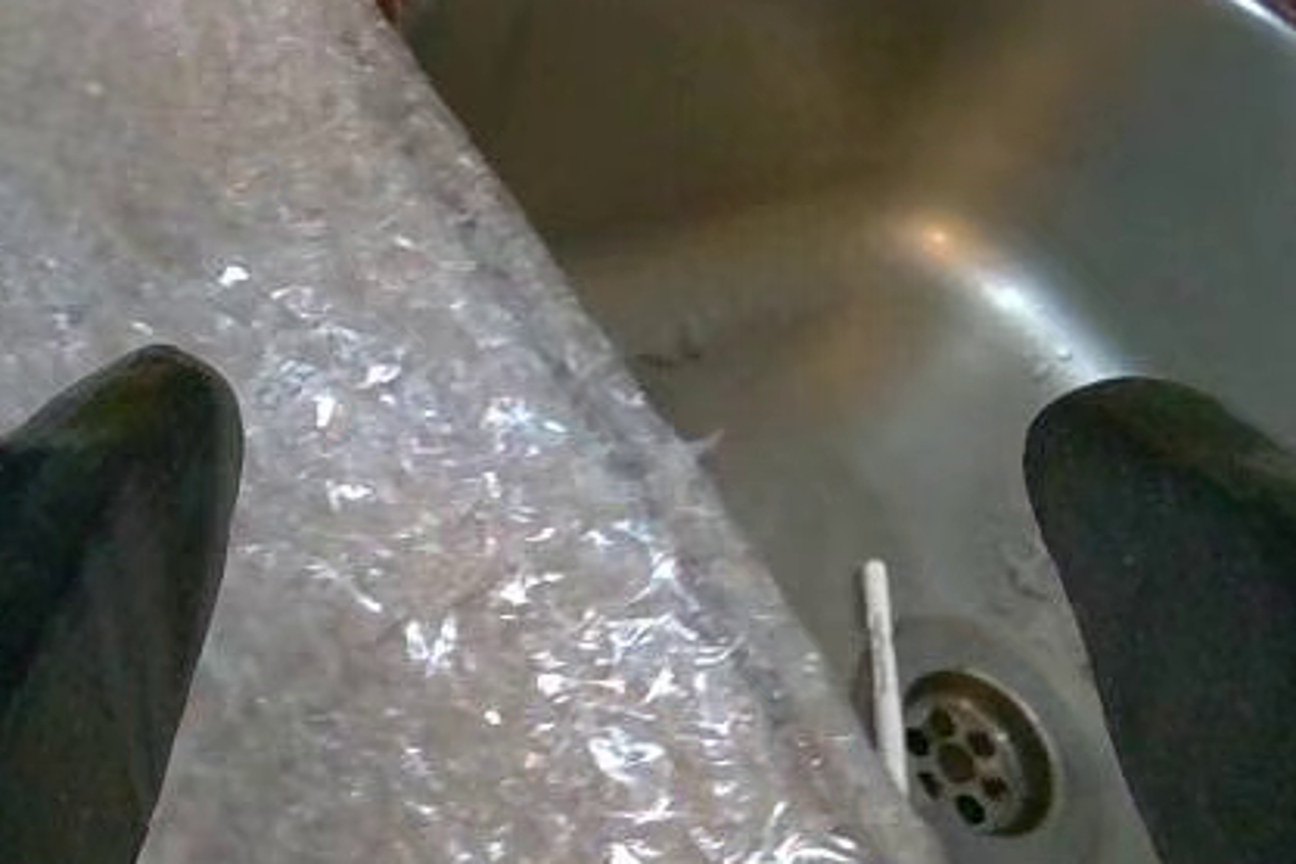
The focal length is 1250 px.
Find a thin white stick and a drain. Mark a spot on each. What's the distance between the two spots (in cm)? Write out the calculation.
Thin white stick: at (887, 710), depth ≈ 35.8 cm
Drain: at (977, 756), depth ≈ 36.2 cm
Difference in the image plane ≈ 3.2 cm
Depth difference = 36.2 - 35.8 = 0.4 cm
Total distance = √(difference in the image plane² + depth difference²) = √(3.2² + 0.4²) = 3.2 cm
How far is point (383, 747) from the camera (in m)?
0.121
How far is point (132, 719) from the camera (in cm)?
7.7
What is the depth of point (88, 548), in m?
0.071
